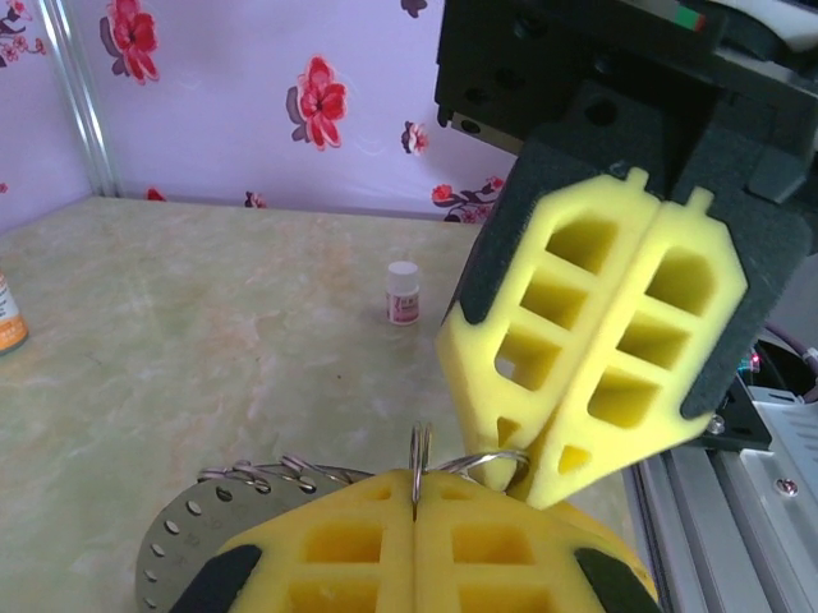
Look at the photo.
how far forward must the claw go to be level with the small white-capped bottle at pixel (403, 293)
Tell me briefly. -> 32.0 cm from the fingertips.
You're trying to reach the small white-capped bottle at pixel (403, 293). Move left or right? Tell me briefly. -> Left, I think.
